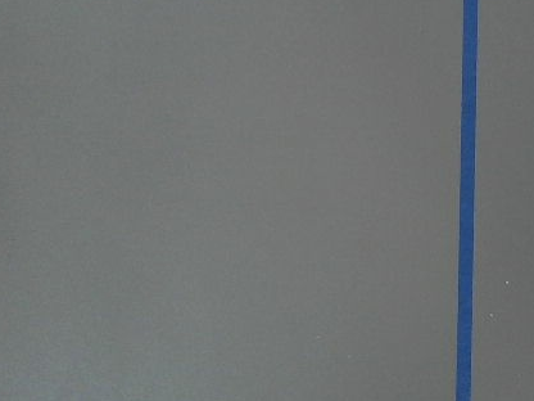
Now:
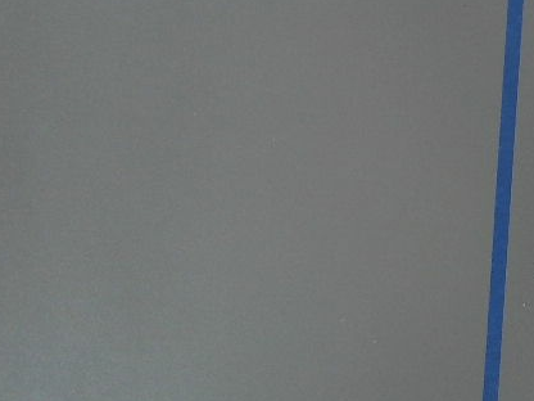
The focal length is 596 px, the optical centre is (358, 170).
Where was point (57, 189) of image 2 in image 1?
[39, 221]
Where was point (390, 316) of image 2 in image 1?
[364, 332]
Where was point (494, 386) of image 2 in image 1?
[467, 395]
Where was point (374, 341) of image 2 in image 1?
[349, 356]
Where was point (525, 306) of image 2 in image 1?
[493, 316]
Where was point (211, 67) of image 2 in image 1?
[182, 99]
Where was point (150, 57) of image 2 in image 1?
[125, 92]
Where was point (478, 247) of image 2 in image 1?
[445, 261]
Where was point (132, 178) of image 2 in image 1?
[111, 207]
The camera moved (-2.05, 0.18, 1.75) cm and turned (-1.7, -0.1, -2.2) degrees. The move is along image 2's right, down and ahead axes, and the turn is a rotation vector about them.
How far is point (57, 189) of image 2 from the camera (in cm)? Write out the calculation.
Match in image 1: (39, 221)
Lens distortion: small
Corrected for the turn = (39, 221) rotated by (1.7, 0.1, 2.2) degrees = (40, 191)
Shift in x = 40 - 57 = -17 px
Pixels from centre = 40 - 358 = -318 px
Depth = (focal length · move right - pixels from centre · move ahead) / shift = (596 · (-2.05) - (-318) · 1.75) / (-17) = (-1221.8 - (-556.5)) / (-17) = -665.3 / (-17) = 39.1 cm
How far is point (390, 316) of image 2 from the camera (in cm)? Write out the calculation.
Match in image 1: (364, 332)
Lens distortion: small
Corrected for the turn = (364, 332) rotated by (1.7, 0.1, 2.2) degrees = (359, 313)
Shift in x = 359 - 390 = -31 px
Pixels from centre = 359 - 358 = 1 px
Depth = (focal length · move right - pixels from centre · move ahead) / shift = (596 · (-2.05) - 1 · 1.75) / (-31) = (-1221.8 - 1.75) / (-31) = -1223.55 / (-31) = 39.5 cm
